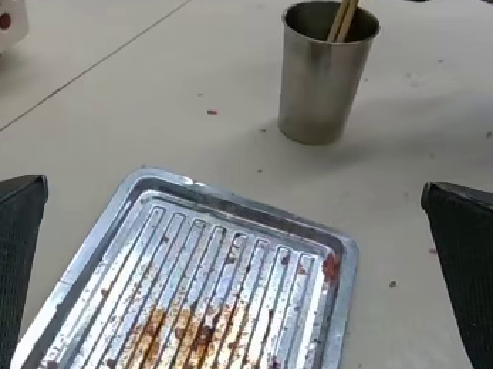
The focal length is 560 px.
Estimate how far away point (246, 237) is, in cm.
30.6
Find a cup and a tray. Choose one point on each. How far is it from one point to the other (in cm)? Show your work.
Cup: pixel (321, 70), depth ≈ 33.9 cm
Tray: pixel (183, 345), depth ≈ 25.7 cm
Difference across the image ≈ 16.4 cm
Depth difference = 33.9 - 25.7 = 8.2 cm
Total distance = sqrt(difference across the image^2 + depth difference^2) = sqrt(16.4^2 + 8.2^2) = 18.3 cm
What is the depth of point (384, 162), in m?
0.36
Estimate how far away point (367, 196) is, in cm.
33.7
